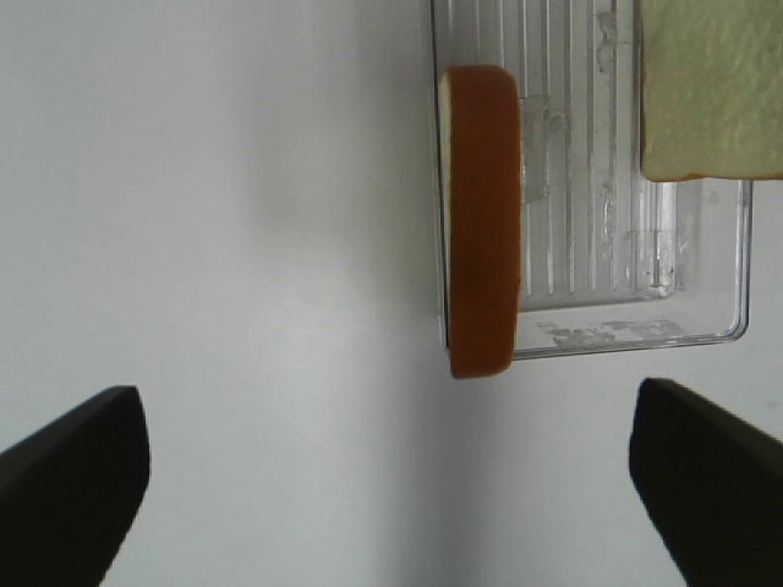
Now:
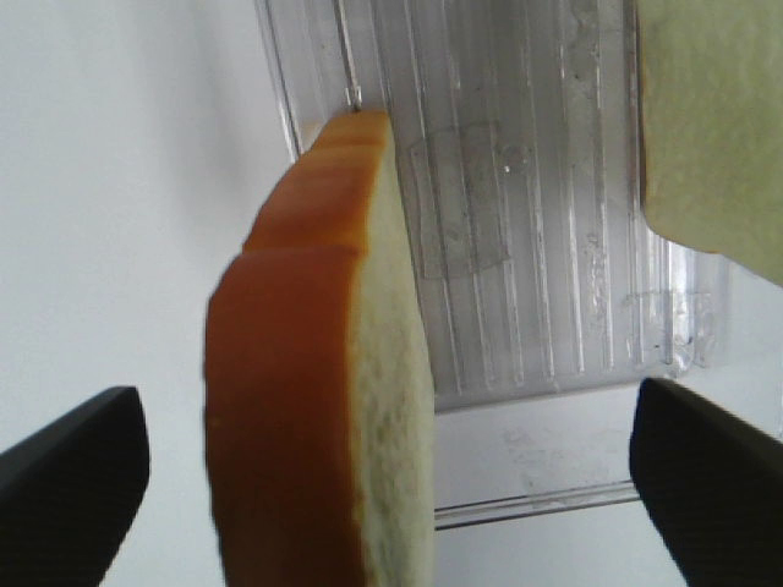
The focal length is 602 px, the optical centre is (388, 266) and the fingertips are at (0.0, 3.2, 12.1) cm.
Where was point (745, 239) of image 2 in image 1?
[709, 154]
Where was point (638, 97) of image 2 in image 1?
[640, 88]
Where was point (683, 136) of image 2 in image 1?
[670, 101]
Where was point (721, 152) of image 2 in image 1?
[694, 103]
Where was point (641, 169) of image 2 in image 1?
[641, 137]
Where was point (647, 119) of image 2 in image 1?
[647, 99]
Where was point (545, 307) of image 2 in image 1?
[570, 235]
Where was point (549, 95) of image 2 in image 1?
[582, 82]
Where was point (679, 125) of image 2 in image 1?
[668, 95]
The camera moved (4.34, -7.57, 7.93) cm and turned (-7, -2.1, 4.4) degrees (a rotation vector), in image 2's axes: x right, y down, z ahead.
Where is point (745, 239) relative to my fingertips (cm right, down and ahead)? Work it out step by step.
In image 1: (709, 154)
Lens distortion: small
Without the rotation = (709, 154) rotated by (7, 2.1, -4.4) degrees = (736, 46)
Parallax in y = 46 - 239 = -193 px
Pixels from centre = 46 - 266 = -220 px
Depth = (focal length * move down - pixels from centre * move ahead) / parallax = (602 * (-7.57) - (-220) * 7.93) / (-193) = (-4557.14 - (-1744.6)) / (-193) = -2812.54 / (-193) = 14.6 cm
Right of the camera: about 8.5 cm
Down from the camera: about -0.7 cm
Offset = (right, down, depth) - fingertips = (8.5, -0.7, 14.6) - (0.0, 3.2, 12.1) = (8.5, -3.9, 2.5) cm
Is that point where the fingertips would close? no
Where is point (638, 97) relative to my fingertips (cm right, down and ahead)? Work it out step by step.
In image 1: (640, 88)
Lens distortion: small
Without the rotation = (640, 88) rotated by (7, 2.1, -4.4) degrees = (661, -20)
Parallax in y = -20 - 97 = -117 px
Pixels from centre = -20 - 266 = -286 px
Depth = (focal length * move down - pixels from centre * move ahead) / parallax = (602 * (-7.57) - (-286) * 7.93) / (-117) = (-4557.14 - (-2267.98)) / (-117) = -2289.16 / (-117) = 19.6 cm
Right of the camera = (x - centre x) * depth / focal length = (638 - 388) * 19.6 / 602 = 8.1 cm
Down from the camera = (y - centre y) * depth / focal length = (97 - 266) * 19.6 / 602 = -5.5 cm
Offset = (right, down, depth) - fingertips = (8.1, -5.5, 19.6) - (0.0, 3.2, 12.1) = (8.1, -8.7, 7.5) cm
Is that point where the fingertips would close? no
